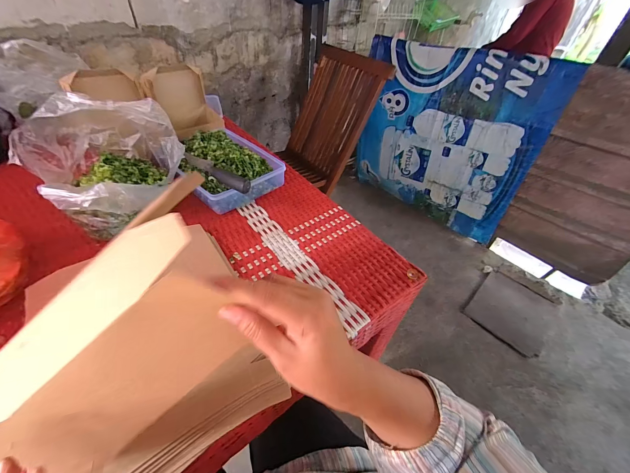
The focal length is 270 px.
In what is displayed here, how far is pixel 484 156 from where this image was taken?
1.295 meters

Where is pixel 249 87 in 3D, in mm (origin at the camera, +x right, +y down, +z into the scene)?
(-340, -772, 1376)

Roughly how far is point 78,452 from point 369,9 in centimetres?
183.6

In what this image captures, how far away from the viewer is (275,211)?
1.855 feet

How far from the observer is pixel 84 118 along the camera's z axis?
48.4cm

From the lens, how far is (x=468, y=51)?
1156 mm

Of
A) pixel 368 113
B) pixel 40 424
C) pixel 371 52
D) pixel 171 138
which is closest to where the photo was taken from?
pixel 40 424

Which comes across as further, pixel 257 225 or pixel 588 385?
pixel 588 385

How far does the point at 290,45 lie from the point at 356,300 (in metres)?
1.459

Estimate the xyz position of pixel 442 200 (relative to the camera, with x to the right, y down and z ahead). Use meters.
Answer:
(0.758, -0.214, 1.578)

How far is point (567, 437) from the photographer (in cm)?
97.7

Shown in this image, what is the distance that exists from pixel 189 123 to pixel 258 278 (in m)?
0.514

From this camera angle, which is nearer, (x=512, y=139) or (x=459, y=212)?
(x=512, y=139)

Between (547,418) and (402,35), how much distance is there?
205.3 centimetres

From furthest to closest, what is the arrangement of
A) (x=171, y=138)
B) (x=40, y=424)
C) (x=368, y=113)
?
(x=368, y=113)
(x=171, y=138)
(x=40, y=424)

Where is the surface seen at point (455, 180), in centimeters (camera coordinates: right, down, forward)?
(77.4, -30.8, 146.8)

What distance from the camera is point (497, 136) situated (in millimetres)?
1209

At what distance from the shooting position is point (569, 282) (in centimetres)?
166.8

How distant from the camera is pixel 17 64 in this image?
26.16 inches

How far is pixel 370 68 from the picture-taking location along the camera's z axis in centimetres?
104.8

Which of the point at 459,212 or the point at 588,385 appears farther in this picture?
the point at 459,212

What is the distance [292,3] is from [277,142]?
2.194ft

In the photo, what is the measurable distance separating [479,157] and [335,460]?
140.5 cm
